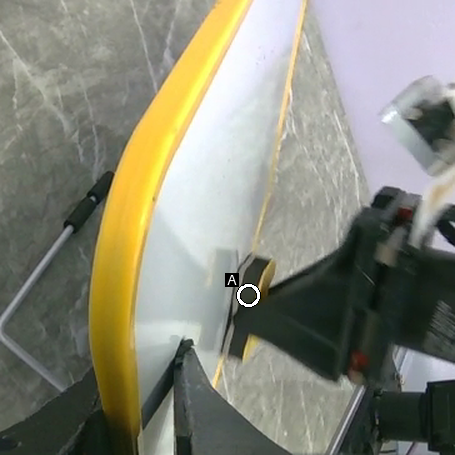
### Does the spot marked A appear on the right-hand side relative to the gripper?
yes

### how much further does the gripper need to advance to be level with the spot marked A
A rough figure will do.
The spot marked A: 12 cm.

